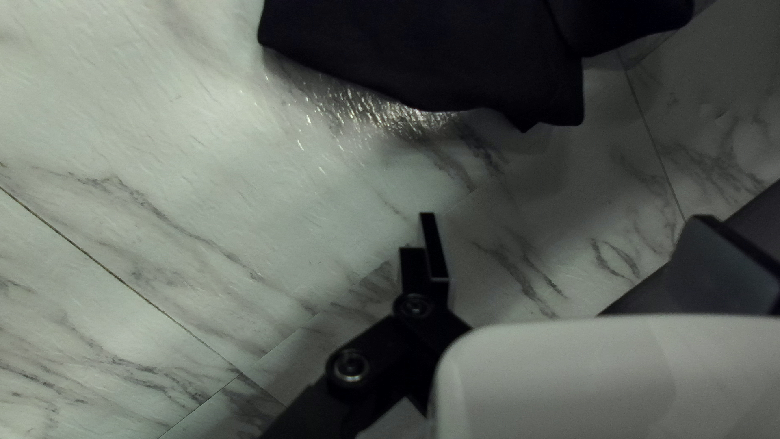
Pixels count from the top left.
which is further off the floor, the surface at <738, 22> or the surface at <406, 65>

The surface at <406, 65>.

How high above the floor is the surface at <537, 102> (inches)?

1.8 in.

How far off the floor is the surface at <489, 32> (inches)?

1.9 in.

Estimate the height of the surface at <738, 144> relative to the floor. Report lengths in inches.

0.0 in.

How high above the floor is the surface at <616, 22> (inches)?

1.2 in.

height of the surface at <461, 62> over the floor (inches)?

1.9 in.

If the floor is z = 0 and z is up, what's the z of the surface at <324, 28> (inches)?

1.2 in.

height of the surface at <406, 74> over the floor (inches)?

1.6 in.

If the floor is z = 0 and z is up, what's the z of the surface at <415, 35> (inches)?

1.7 in.

